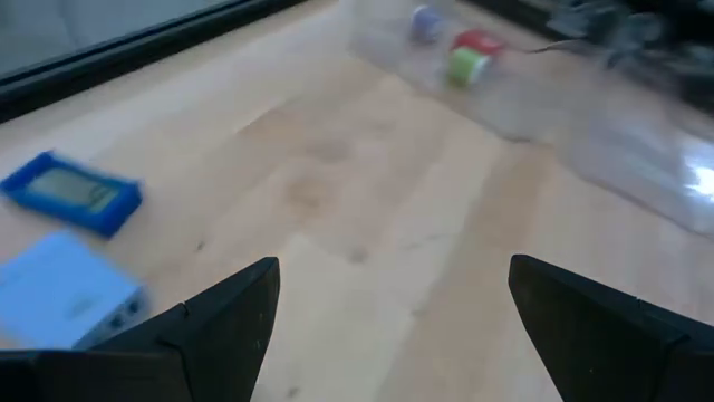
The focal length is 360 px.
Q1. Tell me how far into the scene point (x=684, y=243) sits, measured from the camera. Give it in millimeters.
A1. About 325 millimeters.

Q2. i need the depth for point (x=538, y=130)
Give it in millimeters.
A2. Somewhere near 392 millimeters.

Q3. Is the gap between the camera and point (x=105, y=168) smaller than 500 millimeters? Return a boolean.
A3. true

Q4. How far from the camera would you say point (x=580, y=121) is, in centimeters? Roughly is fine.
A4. Its depth is about 43 centimeters.

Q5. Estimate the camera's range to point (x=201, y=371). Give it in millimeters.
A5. It's about 65 millimeters away.

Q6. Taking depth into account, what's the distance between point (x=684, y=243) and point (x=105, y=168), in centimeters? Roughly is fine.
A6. Close to 48 centimeters.

